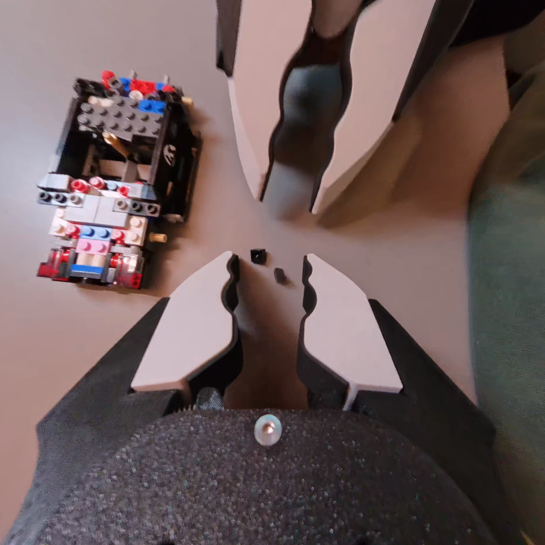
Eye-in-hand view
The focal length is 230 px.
How far back from the lens is the surface at <347, 180>?

4.9 in

Find the difference in distance from the camera, the surface at <12, 325> versus the surface at <390, 325>.

2.0 in

Need to know if the surface at <462, 184> is further from the camera than the surface at <0, 351>. (yes/no)

Yes

Which one is deeper in the image, the surface at <113, 251> or the surface at <45, 77>?

The surface at <45, 77>

